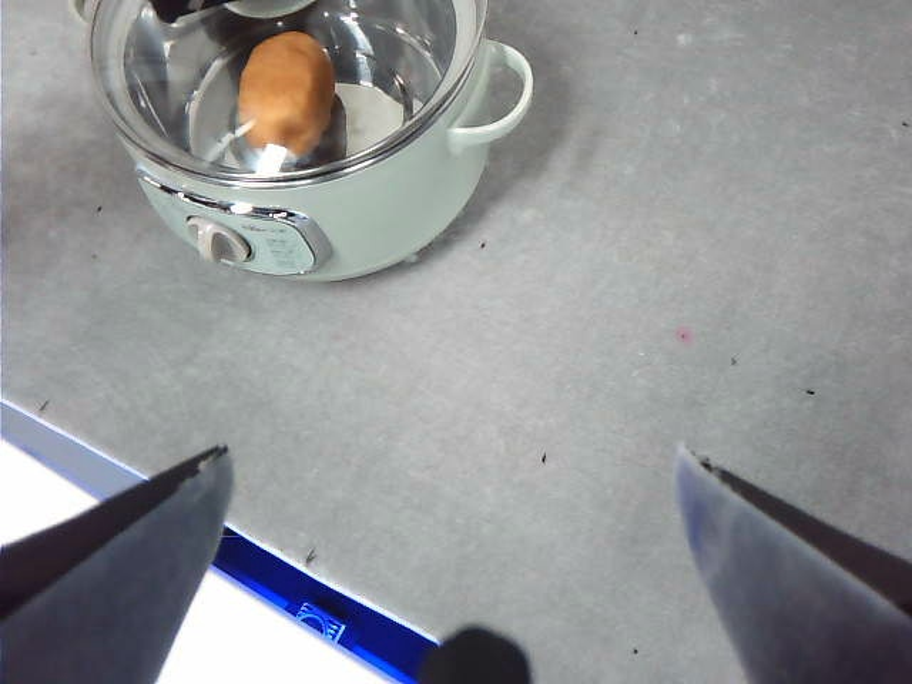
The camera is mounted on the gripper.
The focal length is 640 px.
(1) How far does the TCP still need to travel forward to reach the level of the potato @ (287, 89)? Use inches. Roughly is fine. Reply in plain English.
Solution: Measured along the approach axis, the fingertips are short of the potato @ (287, 89) by 13 inches.
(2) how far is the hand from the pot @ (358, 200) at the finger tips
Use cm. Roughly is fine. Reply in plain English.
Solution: Measured at the fingertips, my distance to the pot @ (358, 200) is 27 centimetres.
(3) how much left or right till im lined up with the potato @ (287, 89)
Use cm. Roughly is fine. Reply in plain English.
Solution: The left/right gap between the gripper fingers and the potato @ (287, 89) measures 11 centimetres left.
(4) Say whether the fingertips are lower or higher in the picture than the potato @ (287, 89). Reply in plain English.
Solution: The fingertips are lower in the picture.
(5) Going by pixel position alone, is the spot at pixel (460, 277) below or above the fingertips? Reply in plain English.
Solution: In the camera image, the spot at pixel (460, 277) is above the fingertips.
